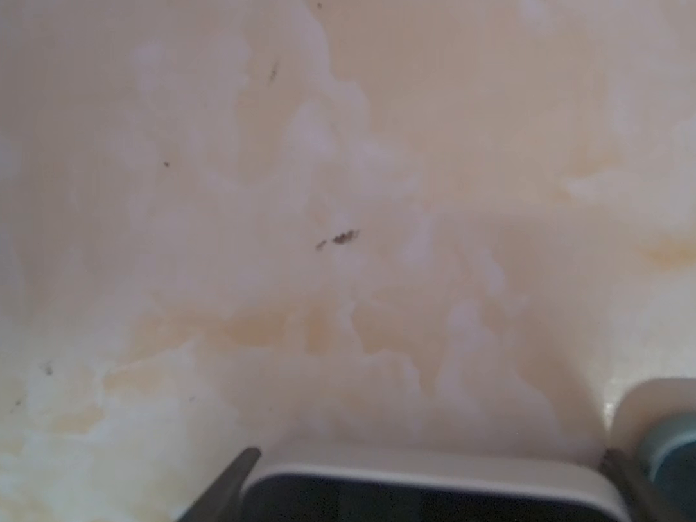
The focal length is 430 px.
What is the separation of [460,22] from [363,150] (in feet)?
0.11

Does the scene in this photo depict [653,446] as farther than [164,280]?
No

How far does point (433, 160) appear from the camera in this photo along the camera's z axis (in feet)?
0.29

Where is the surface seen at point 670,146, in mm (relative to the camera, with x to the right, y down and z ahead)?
(66, -22, 77)

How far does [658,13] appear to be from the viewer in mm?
74

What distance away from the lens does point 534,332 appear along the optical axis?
9.0 cm

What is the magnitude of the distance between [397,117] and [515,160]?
0.03 meters

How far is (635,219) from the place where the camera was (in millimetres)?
81

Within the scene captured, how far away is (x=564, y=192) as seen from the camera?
84 millimetres

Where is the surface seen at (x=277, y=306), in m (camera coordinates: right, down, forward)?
(-0.015, 0.009, 0.105)

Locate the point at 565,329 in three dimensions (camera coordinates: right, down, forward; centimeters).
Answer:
(4.7, 1.4, 8.8)

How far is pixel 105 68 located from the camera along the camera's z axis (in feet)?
0.35

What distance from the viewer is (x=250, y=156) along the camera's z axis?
0.10 meters

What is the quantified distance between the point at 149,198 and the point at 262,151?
0.094 ft

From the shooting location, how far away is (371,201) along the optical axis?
0.10 m

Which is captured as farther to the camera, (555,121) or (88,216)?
(88,216)

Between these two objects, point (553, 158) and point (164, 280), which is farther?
point (164, 280)

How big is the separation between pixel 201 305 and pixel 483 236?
0.219 ft

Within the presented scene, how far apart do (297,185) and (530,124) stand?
5.2 centimetres

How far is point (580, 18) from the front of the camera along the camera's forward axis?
7.8cm

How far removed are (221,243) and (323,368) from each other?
0.116 ft
